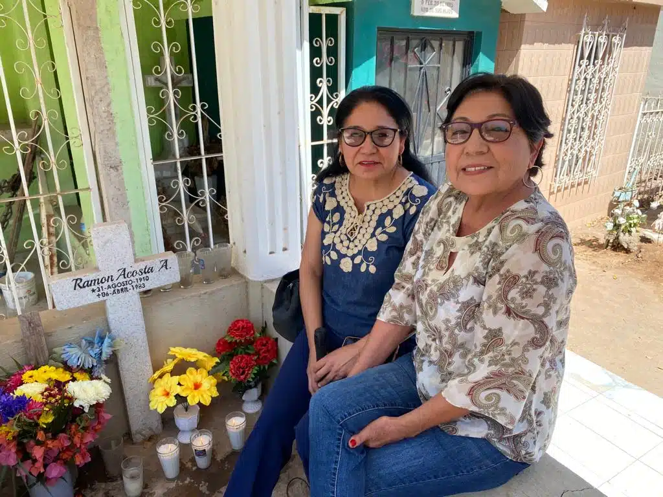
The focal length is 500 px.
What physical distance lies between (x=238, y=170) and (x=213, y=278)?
1.96 feet

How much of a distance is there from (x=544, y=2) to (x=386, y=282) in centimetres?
334

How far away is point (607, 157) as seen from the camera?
6.05 m

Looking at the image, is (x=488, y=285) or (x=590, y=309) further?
(x=590, y=309)

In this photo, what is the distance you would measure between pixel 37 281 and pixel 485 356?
2.85 metres

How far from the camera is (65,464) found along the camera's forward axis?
1.99 metres

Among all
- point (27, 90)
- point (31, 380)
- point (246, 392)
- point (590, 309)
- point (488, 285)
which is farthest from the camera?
point (590, 309)

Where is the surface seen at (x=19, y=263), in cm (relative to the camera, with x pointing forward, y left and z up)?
(317, 200, -10)

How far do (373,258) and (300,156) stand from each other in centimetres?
135

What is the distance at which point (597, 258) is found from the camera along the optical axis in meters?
5.23

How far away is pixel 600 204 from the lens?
6.28 meters

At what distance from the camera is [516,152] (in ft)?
4.02

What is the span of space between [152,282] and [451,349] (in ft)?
4.64

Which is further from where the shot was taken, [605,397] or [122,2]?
[605,397]

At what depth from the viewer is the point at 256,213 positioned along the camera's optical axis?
2.56 meters

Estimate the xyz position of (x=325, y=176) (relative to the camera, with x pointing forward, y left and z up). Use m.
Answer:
(2.03, 0.02, 0.30)

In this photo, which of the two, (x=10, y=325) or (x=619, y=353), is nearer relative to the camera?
(x=10, y=325)

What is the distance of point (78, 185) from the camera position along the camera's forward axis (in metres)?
3.07

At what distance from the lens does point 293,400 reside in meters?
1.89

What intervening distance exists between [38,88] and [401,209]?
1.68 meters

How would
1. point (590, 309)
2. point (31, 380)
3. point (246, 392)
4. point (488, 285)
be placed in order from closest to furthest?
1. point (488, 285)
2. point (31, 380)
3. point (246, 392)
4. point (590, 309)

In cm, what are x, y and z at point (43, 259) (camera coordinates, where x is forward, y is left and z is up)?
(261, 152, -6)

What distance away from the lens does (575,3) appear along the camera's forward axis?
186 inches
